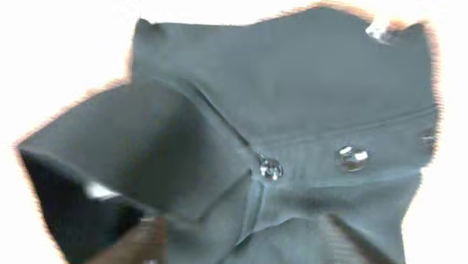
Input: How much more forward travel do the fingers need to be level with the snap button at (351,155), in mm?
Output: 75
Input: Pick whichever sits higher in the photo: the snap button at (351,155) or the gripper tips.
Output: the snap button at (351,155)
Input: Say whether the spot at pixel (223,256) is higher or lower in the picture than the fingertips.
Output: lower
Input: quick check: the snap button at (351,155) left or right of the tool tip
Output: right
